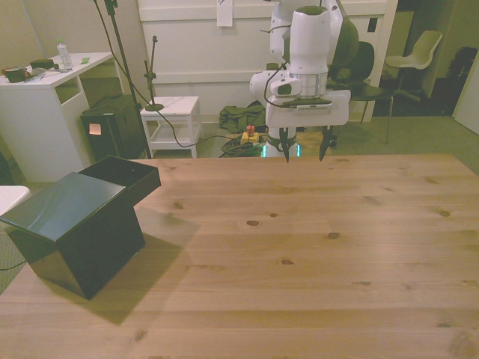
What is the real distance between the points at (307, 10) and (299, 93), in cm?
16.4
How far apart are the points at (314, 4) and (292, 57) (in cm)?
25.4
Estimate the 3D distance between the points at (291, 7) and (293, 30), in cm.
26.1
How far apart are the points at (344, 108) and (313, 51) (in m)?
0.159
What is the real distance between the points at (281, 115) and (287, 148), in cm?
8.9
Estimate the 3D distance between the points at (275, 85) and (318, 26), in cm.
14.8
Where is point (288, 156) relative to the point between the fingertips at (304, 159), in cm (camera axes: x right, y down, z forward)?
-4.4, -0.7, -1.5
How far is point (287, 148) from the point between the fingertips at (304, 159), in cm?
6.2
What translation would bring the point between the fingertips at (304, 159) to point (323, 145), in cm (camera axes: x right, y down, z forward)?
4.2, -3.4, -3.0
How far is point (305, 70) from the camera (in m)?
0.631
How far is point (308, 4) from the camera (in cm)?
78.9
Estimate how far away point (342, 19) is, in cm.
70.4
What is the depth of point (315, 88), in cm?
64.4
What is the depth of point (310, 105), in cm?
68.8
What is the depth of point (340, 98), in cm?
67.7
